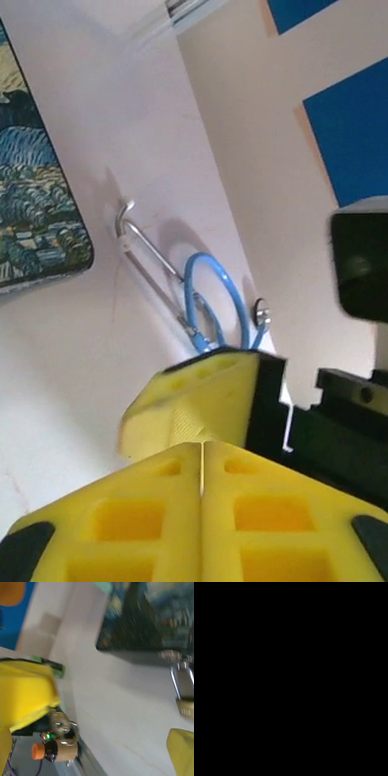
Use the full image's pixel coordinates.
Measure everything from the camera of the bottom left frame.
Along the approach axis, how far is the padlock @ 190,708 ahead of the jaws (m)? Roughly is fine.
0.08 m ahead.

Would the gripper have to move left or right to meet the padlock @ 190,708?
right

